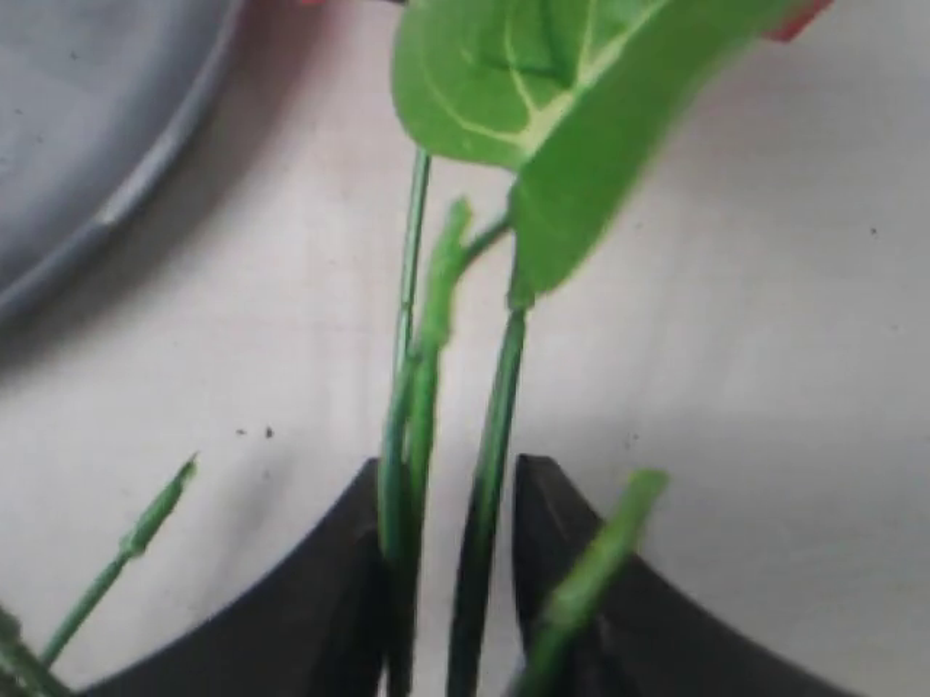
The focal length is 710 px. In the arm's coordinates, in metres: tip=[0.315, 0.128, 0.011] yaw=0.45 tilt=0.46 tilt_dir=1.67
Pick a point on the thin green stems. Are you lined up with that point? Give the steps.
Thin green stems: at (487, 437)
Spot straight below the gripper: (430, 477)
Gap right in the image ≈ 0.013 m
Gap up in the image ≈ 0.008 m
Image right, in the arm's axes = (cos(yaw), sin(yaw)) = (cos(0.45), sin(0.45)) = (0.900, 0.435)
Image up, in the arm's axes = (-sin(yaw), cos(yaw)) = (-0.435, 0.900)
Move = gap right × image right + gap up × image up = 0.013 × (0.900, 0.435) + 0.008 × (-0.435, 0.900) = (0.008, 0.013) m
Target = tip + move = (0.315, 0.128) + (0.008, 0.013) = (0.323, 0.141) m
Length of the move = √(0.008² + 0.013²) = 0.015 m
Lined up (within 0.02 m)? 0.015 < 0.02, so yes
